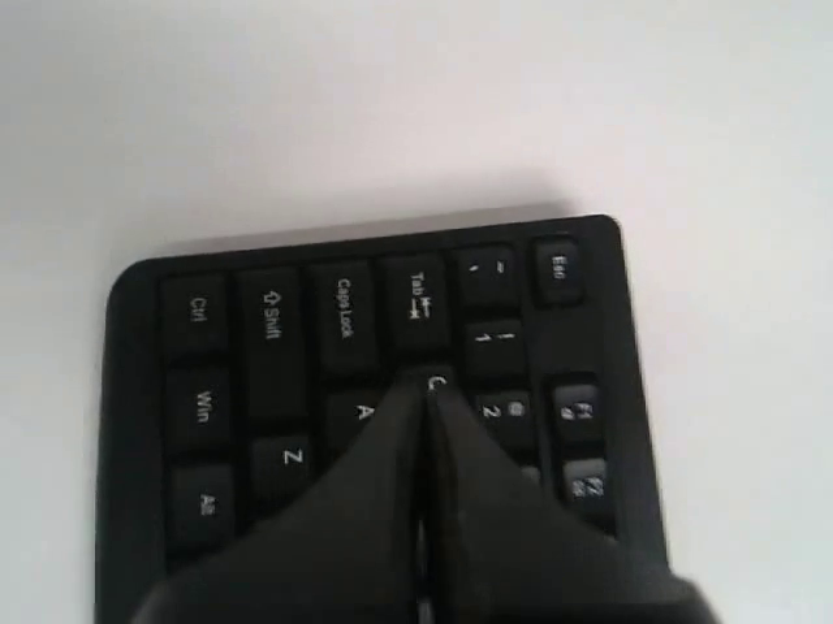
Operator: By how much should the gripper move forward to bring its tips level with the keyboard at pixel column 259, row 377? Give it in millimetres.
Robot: 45
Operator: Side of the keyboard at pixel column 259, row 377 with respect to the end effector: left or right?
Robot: left
